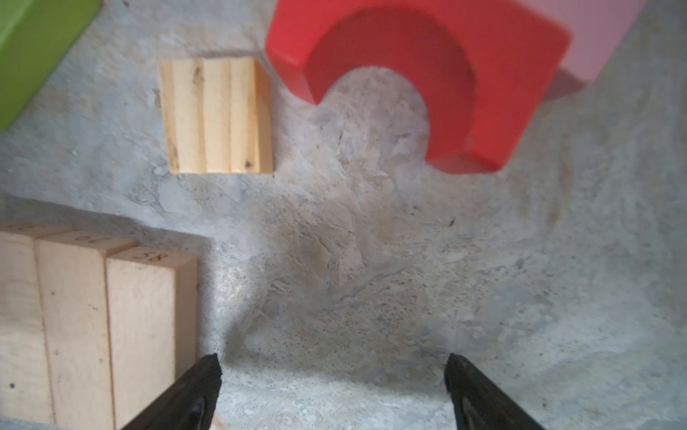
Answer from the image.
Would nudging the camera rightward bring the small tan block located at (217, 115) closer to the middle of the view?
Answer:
no
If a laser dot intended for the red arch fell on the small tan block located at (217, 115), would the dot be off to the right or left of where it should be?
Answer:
left
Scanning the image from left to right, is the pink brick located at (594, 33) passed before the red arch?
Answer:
no
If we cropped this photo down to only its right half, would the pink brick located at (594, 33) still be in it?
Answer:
yes
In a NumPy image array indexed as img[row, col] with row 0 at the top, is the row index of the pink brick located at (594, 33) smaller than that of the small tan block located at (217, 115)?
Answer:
yes
